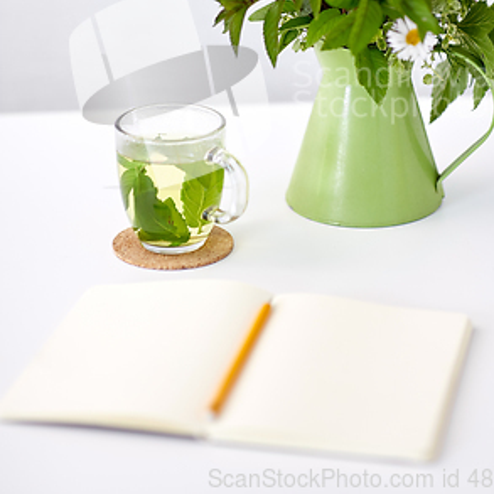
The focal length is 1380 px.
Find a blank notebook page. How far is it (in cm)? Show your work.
Position in the image: (346, 380)
Edges: (231, 393), (461, 363)
Span in pixels = sqrt((461 - 231)^2 + (393 - 363)^2) = 232 px
Physical span: about 15.1 cm
Depth = focal length * physical span / span in pixels = 1380 * 15.1 / 232 = 89.8 cm
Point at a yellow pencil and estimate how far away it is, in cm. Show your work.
Position in the image: (240, 359)
Edges: (213, 413), (268, 304)
Span in pixels = sqrt((268 - 213)^2 + (413 - 304)^2) = 122 px
Physical span: about 7.8 cm
Depth = focal length * physical span / span in pixels = 1380 * 7.8 / 122 = 88.2 cm
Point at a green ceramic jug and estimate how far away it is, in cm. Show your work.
Position in the image: (368, 152)
Edges: (317, 220), (472, 64)
Span in pixels = sqrt((472 - 317)^2 + (220 - 64)^2) = 220 px
Physical span: about 18.0 cm
Depth = focal length * physical span / span in pixels = 1380 * 18.0 / 220 = 112.9 cm
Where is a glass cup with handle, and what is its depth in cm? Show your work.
Position in the image: (177, 176)
Edges: (161, 105), (194, 250)
Span in pixels = sqrt((194 - 161)^2 + (250 - 105)^2) = 149 px
Physical span: about 11.5 cm
Depth = focal length * physical span / span in pixels = 1380 * 11.5 / 149 = 106.5 cm
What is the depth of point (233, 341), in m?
0.93
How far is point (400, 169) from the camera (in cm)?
113.5
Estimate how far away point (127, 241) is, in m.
1.11
